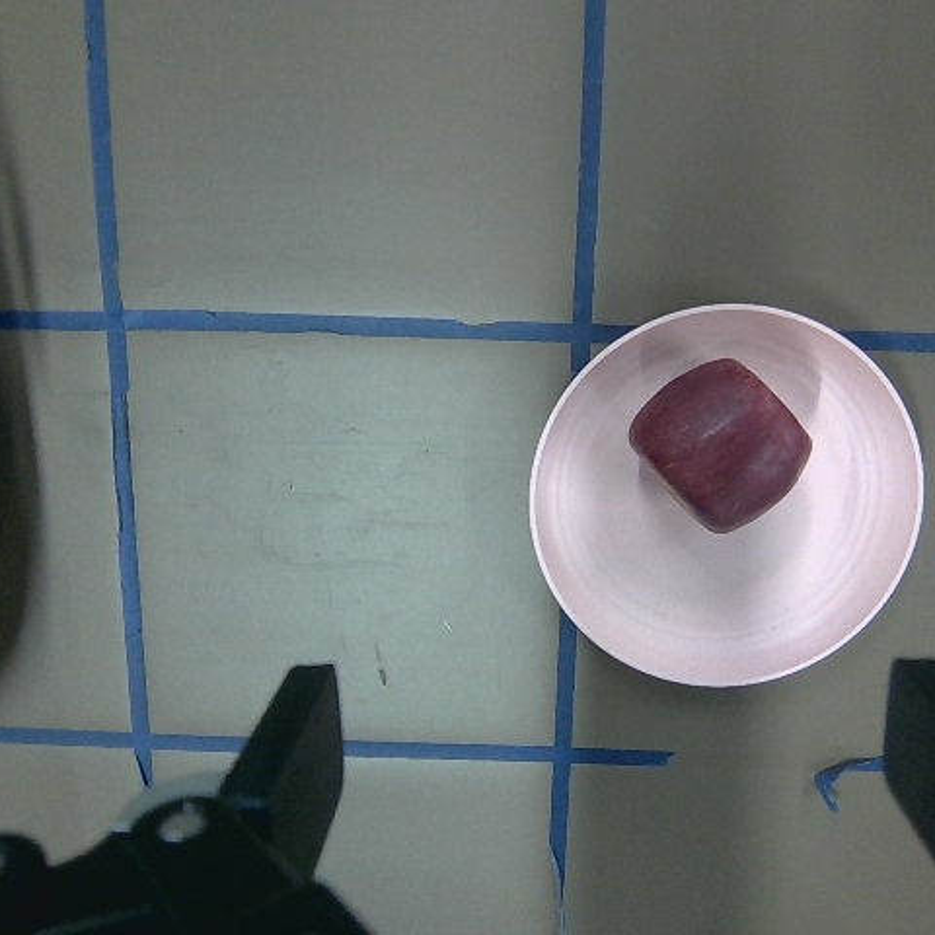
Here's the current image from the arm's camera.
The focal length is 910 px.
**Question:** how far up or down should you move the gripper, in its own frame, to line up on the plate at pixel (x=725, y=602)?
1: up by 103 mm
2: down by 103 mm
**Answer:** 2: down by 103 mm

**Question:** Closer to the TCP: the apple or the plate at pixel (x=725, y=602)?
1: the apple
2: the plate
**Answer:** 1: the apple

